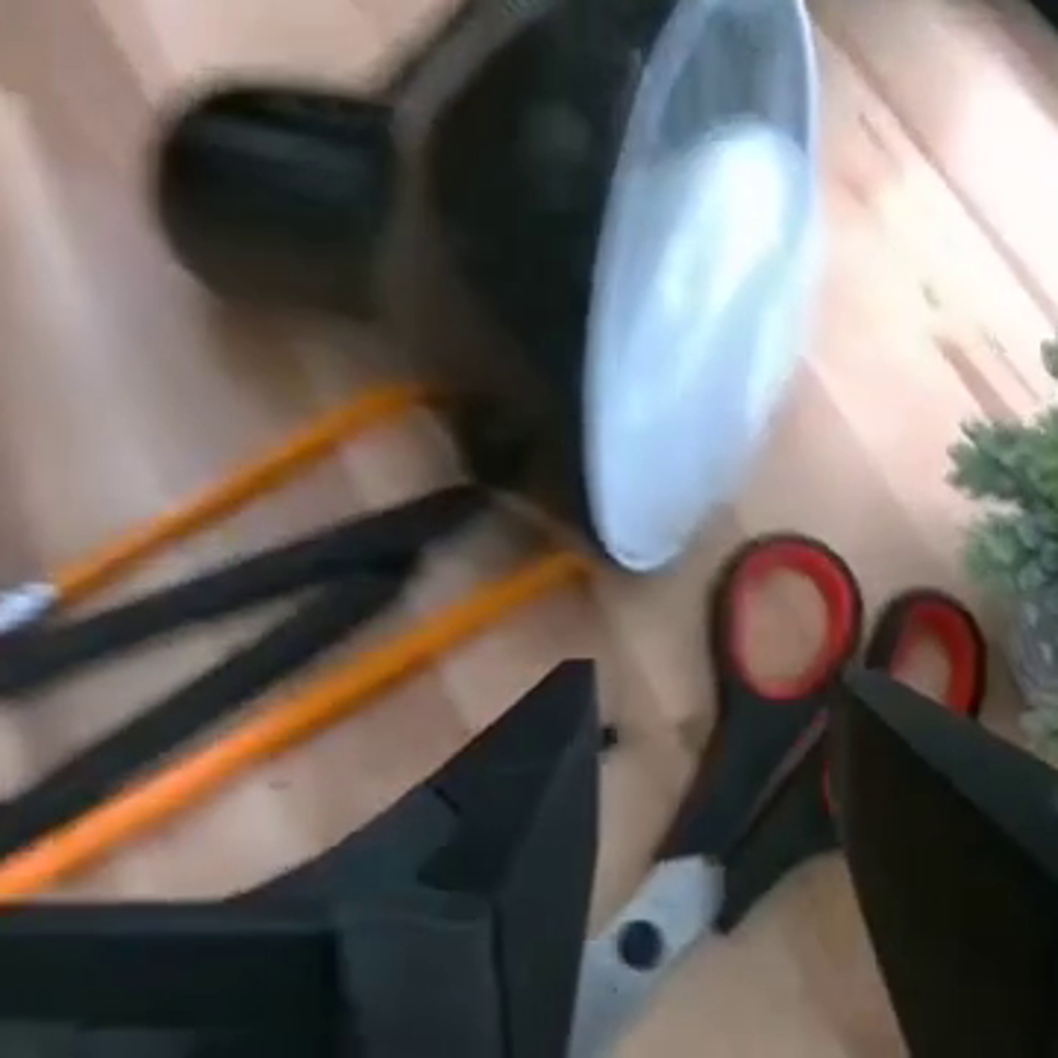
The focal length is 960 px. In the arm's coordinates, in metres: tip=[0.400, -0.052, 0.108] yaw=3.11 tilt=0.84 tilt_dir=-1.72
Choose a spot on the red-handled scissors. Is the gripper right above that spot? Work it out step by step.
Red-handled scissors: at (750, 733)
Going straight down, the gripper lands at: (615, 846)
Offset right in the image ≈ 0.030 m
Offset up in the image ≈ 0.025 m
Image right, in the arm's axes = (cos(yaw), sin(yaw)) = (cos(3.11), sin(3.11)) = (-1.000, 0.032)
Image up, in the arm's axes = (-sin(yaw), cos(yaw)) = (-0.032, -1.000)
Move = offset right × image right + offset up × image up = 0.030 × (-1.000, 0.032) + 0.025 × (-0.032, -1.000) = (-0.031, -0.024) m
New position = tip + move = (0.400, -0.052) + (-0.031, -0.024) = (0.369, -0.076) m
Length of the move = √((-0.031)² + (-0.024)²) = 0.039 m
Lined up (within 0.02 m)? 0.039 ≥ 0.02, so no
